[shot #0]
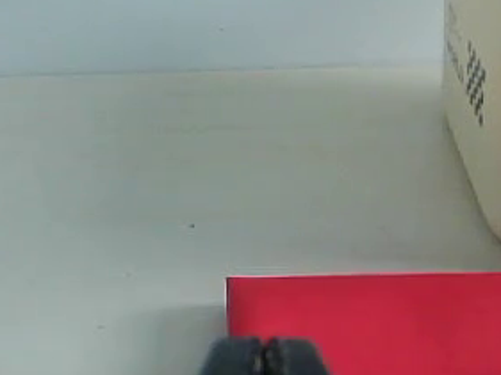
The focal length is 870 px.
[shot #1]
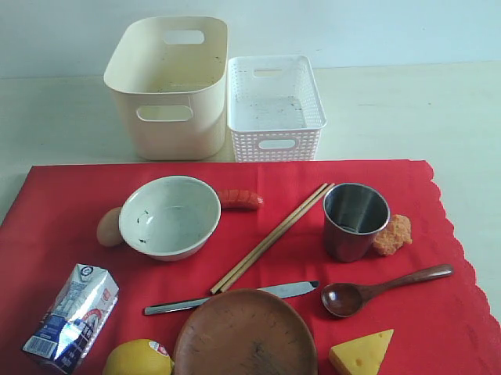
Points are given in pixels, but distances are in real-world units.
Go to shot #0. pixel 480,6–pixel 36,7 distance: 14.6 in
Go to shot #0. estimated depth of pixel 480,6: 18.5 in
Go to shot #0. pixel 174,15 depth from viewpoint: 27.5 in
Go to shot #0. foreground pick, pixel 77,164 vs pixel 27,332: pixel 27,332
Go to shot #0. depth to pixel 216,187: 21.7 in
